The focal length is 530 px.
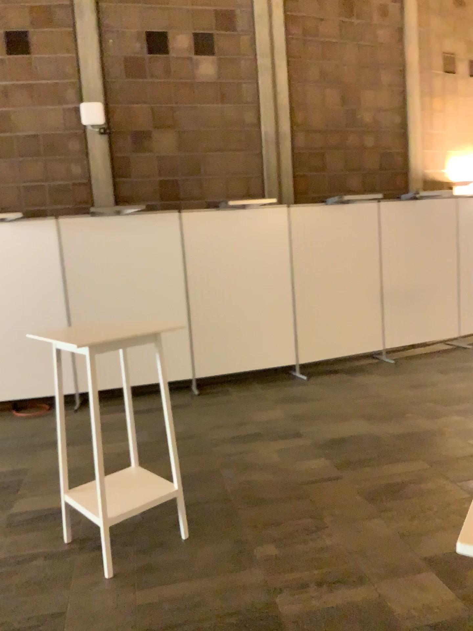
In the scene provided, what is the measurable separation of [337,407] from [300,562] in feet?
7.85

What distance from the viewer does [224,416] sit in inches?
191

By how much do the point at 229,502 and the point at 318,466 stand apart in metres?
0.75

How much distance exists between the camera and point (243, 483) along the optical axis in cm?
346

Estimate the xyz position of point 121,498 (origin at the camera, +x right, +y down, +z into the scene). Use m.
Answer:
(-0.61, 1.01, 2.84)

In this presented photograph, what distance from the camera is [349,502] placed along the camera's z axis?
3.12 m

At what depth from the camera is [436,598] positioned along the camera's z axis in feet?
7.46

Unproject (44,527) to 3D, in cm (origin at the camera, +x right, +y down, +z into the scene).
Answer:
(-110, 126, 306)

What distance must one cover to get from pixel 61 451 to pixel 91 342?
2.16ft

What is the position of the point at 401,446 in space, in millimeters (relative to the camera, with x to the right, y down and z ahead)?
(1220, 1010, 3889)

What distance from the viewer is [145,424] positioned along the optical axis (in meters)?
4.69

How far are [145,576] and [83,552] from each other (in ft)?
1.40

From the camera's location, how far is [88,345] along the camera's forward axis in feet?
8.68

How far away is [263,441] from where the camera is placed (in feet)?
13.6

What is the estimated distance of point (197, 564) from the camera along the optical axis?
263 cm

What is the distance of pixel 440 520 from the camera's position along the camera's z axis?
2852 mm
